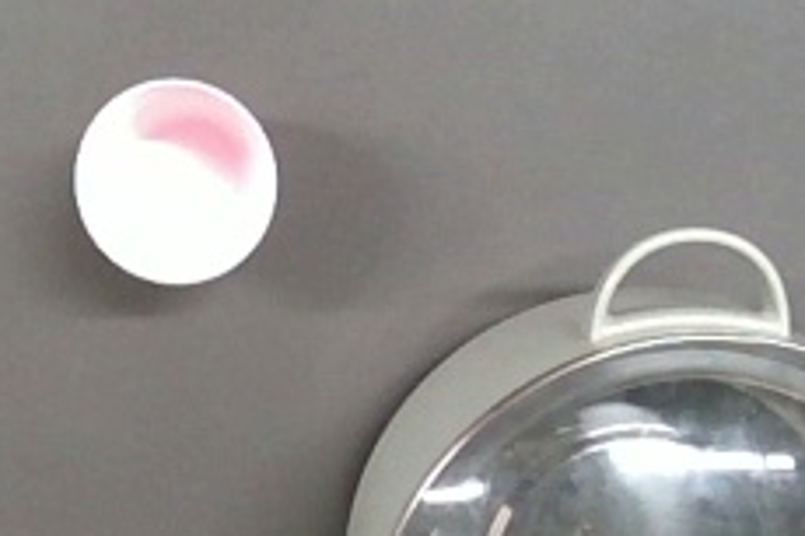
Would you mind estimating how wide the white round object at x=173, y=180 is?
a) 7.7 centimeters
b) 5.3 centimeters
a
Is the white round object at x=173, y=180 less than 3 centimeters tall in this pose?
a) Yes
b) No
b
